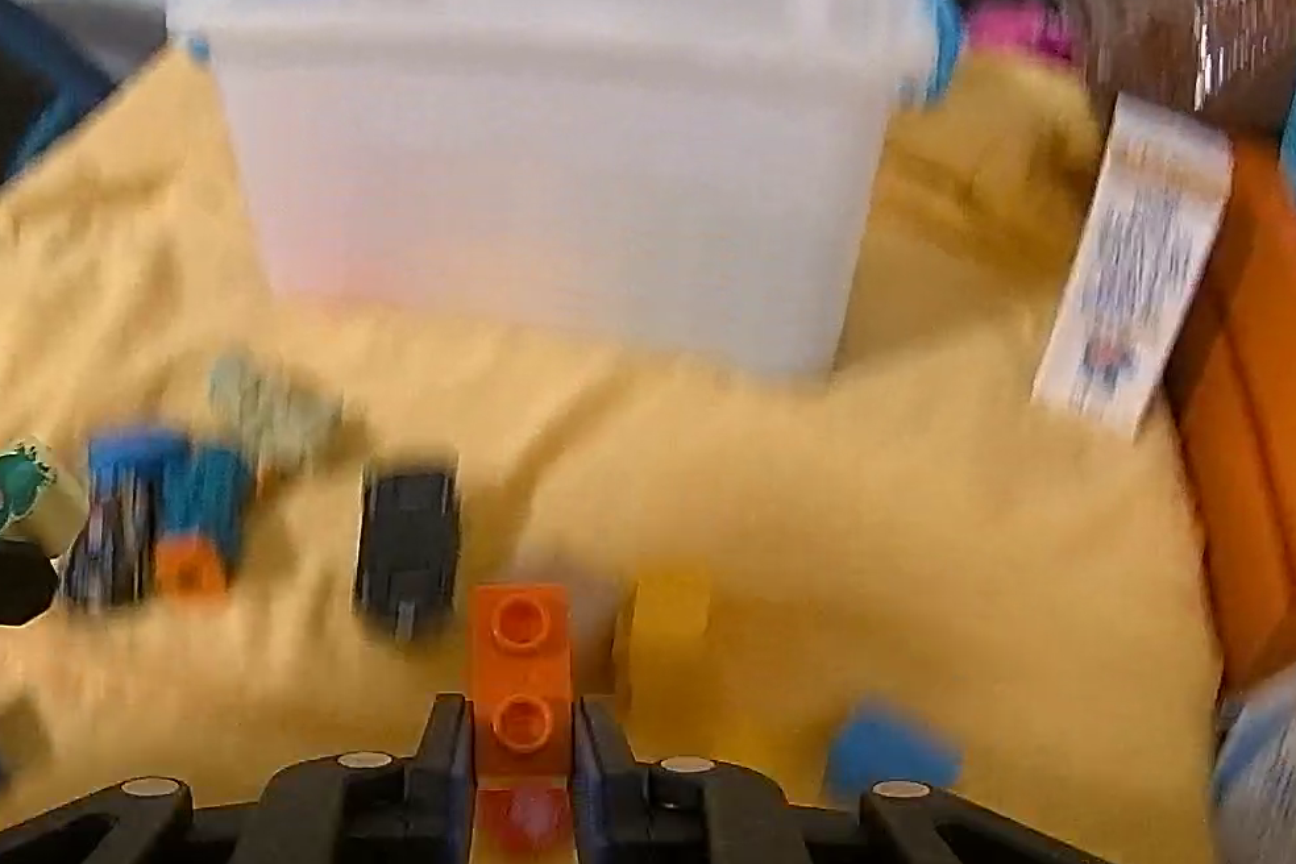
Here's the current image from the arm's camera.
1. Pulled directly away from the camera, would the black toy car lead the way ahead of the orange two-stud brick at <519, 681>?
yes
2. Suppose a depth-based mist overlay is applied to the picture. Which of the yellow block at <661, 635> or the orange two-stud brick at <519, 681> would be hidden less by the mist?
the orange two-stud brick
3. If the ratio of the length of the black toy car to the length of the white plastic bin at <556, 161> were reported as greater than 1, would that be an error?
yes
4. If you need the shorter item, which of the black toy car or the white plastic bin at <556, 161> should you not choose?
the white plastic bin
